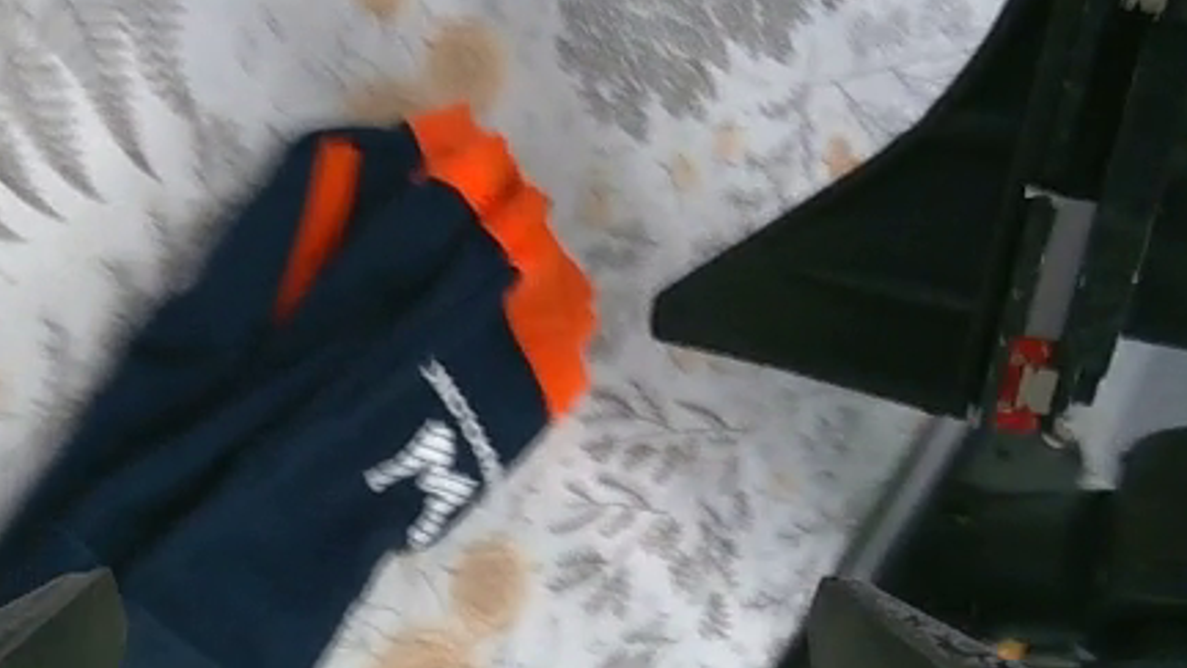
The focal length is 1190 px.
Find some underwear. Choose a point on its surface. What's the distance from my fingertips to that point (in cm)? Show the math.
Where the fingertips would meet: pixel (458, 601), depth: about 14.9 cm
Underwear: pixel (336, 386), depth: about 32.1 cm
Ahead = object depth - fingertip depth = 32.1 - 14.9 = 17.2 cm
Right of the fingertips: about -3.6 cm
Down from the fingertips: about -3.7 cm
Straight-line distance = sqrt(ahead^2 + right^2 + down^2) = sqrt(17.2^2 + (-3.6)^2 + (-3.7)^2) = 18.0 cm
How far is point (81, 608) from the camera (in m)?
0.136
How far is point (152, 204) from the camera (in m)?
0.333
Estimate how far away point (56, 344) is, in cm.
31.6
